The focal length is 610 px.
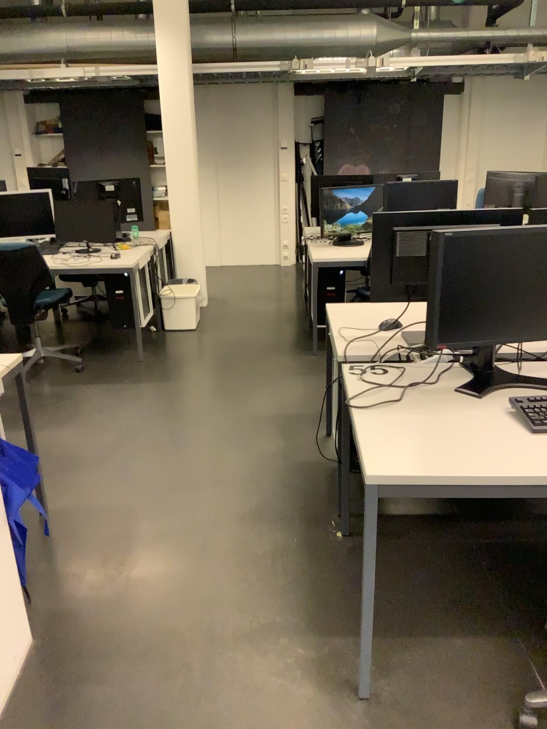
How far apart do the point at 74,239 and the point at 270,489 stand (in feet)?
9.76

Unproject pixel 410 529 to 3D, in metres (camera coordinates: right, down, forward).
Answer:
(0.55, 0.69, 2.44)

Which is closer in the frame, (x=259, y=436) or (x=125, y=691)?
(x=125, y=691)

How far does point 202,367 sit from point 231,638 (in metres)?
2.53

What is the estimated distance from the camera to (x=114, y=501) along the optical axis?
8.92 feet

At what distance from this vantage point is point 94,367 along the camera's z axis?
437 cm

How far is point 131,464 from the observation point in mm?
3039

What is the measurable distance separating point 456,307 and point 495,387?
1.04ft

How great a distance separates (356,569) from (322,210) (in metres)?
3.17

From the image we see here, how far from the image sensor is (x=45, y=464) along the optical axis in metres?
3.04

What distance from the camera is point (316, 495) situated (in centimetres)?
274

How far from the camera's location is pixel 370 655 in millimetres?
1874

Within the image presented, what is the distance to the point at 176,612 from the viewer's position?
206 centimetres

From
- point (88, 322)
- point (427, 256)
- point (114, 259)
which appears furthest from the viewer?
point (88, 322)

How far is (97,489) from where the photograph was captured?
281cm

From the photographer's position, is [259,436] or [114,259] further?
[114,259]

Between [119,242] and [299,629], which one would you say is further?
[119,242]

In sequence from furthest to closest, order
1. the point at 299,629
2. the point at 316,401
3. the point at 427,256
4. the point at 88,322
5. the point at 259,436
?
the point at 88,322 → the point at 316,401 → the point at 259,436 → the point at 427,256 → the point at 299,629

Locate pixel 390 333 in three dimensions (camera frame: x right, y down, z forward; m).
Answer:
(0.49, -0.10, 2.55)

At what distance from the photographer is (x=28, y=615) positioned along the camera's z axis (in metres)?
2.04

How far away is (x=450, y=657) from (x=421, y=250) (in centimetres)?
143

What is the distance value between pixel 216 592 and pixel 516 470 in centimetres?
117

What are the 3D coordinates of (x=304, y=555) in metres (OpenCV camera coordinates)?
(0.13, 0.77, 2.34)
